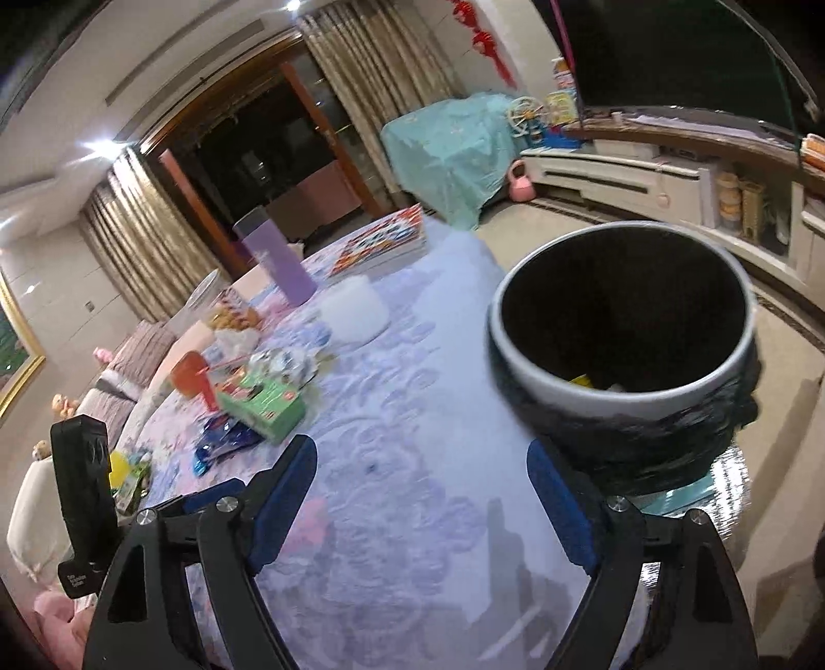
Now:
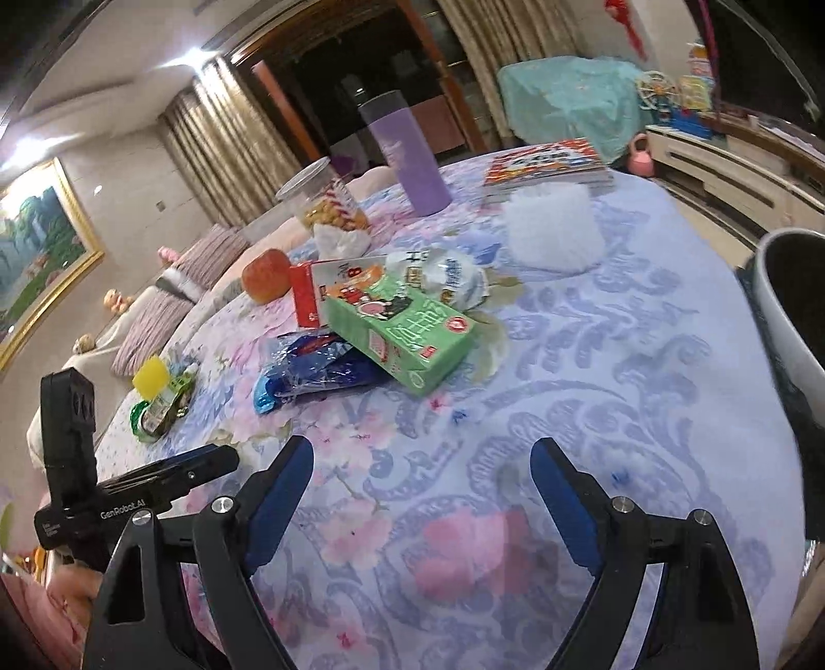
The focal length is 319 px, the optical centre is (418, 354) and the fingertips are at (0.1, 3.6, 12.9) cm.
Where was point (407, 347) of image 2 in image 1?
[258, 415]
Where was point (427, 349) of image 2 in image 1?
[269, 414]
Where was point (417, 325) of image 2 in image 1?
[266, 400]
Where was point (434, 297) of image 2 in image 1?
[278, 380]
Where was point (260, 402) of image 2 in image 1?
[197, 468]
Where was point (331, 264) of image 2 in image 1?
[220, 367]
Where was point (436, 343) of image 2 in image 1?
[275, 409]
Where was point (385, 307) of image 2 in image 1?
[249, 392]
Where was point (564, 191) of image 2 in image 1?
[353, 285]
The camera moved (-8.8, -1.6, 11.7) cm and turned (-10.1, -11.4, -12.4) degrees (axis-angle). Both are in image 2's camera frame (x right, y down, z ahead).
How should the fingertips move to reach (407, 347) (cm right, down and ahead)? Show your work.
Match in image 1: (258, 415)
Lens distortion: too large to triangulate
Depth by eye ≈ 16.8 cm
Right of the camera = (x - centre x) · depth / focal length = (407 - 418) · 16.8 / 319 = -0.6 cm
Down from the camera = (y - centre y) · depth / focal length = (347 - 354) · 16.8 / 319 = -0.4 cm
Offset = (right, down, depth) - fingertips = (-0.6, -0.4, 16.8) - (0.1, 3.6, 12.9) = (-0.7, -4.0, 3.9) cm
If I closed now, would that point be between the fingertips? no
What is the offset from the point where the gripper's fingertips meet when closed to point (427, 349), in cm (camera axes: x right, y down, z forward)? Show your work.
Match in image 1: (269, 414)
Lens distortion: too large to triangulate
Depth by eye ≈ 16.9 cm
Right of the camera = (x - centre x) · depth / focal length = (427 - 418) · 16.9 / 319 = 0.5 cm
Down from the camera = (y - centre y) · depth / focal length = (349 - 354) · 16.9 / 319 = -0.3 cm
Offset = (right, down, depth) - fingertips = (0.5, -0.3, 16.9) - (0.1, 3.6, 12.9) = (0.4, -3.9, 4.0) cm
If I closed now, would that point be between the fingertips? no
